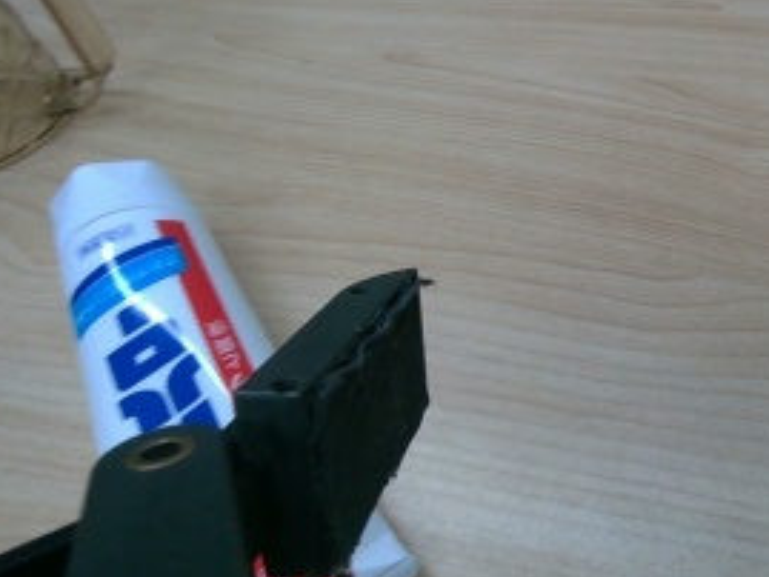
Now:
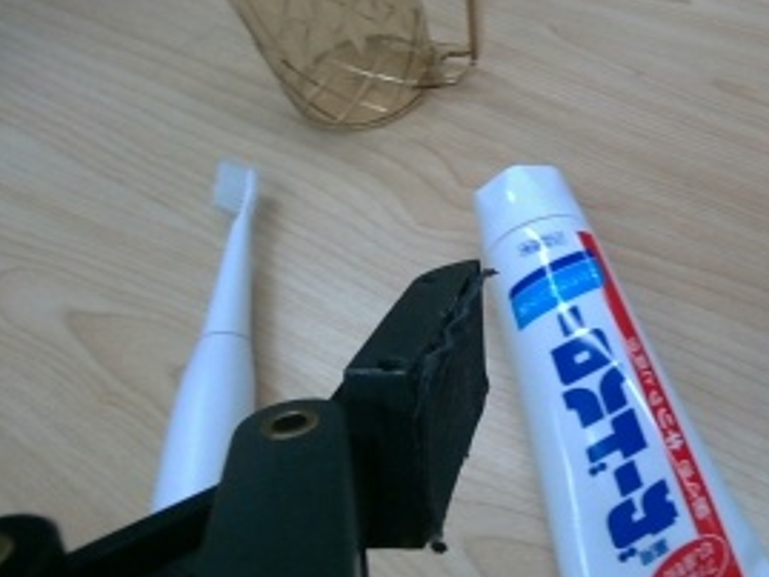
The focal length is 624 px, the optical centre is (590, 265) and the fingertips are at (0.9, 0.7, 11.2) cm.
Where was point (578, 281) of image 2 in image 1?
[147, 272]
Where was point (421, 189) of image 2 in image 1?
[42, 226]
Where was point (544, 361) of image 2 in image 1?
[99, 369]
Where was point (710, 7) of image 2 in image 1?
out of view
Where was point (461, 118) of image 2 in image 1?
[101, 143]
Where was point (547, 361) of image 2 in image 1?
[102, 368]
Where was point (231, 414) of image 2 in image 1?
out of view
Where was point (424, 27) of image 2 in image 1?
[39, 54]
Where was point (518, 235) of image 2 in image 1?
[79, 237]
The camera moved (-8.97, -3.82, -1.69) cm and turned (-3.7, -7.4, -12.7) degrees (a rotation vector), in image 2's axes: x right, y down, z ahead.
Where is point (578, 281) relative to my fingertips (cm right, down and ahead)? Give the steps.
Same point in image 1: (147, 272)
Lens distortion: small
Corrected for the turn = (147, 272) rotated by (3.7, 7.4, 12.7) degrees = (269, 151)
Shift in x = 269 - 578 = -309 px
Pixels from centre = 269 - 590 = -321 px
Depth = (focal length * move right - pixels from centre * move ahead) / shift = (624 * (-8.97) - (-321) * (-1.69)) / (-309) = (-5597.28 - 542.49) / (-309) = -6139.77 / (-309) = 19.9 cm
Right of the camera = (x - centre x) * depth / focal length = (578 - 590) * 19.9 / 624 = -0.4 cm
Down from the camera = (y - centre y) * depth / focal length = (281 - 265) * 19.9 / 624 = 0.5 cm
Offset = (right, down, depth) - fingertips = (-0.4, 0.5, 19.9) - (0.9, 0.7, 11.2) = (-1.3, -0.2, 8.7) cm
Between the fingers? no
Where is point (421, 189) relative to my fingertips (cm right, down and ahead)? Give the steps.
Same point in image 1: (42, 226)
Lens distortion: small
Corrected for the turn = (42, 226) rotated by (3.7, 7.4, 12.7) degrees = (189, 90)
Shift in x = 189 - 421 = -232 px
Pixels from centre = 189 - 590 = -401 px
Depth = (focal length * move right - pixels from centre * move ahead) / shift = (624 * (-8.97) - (-401) * (-1.69)) / (-232) = (-5597.28 - 677.69) / (-232) = -6274.97 / (-232) = 27.0 cm
Right of the camera = (x - centre x) * depth / focal length = (421 - 590) * 27.0 / 624 = -7.3 cm
Down from the camera = (y - centre y) * depth / focal length = (189 - 265) * 27.0 / 624 = -3.3 cm
Offset = (right, down, depth) - fingertips = (-7.3, -3.3, 27.0) - (0.9, 0.7, 11.2) = (-8.2, -4.0, 15.8) cm
Between the fingers? no
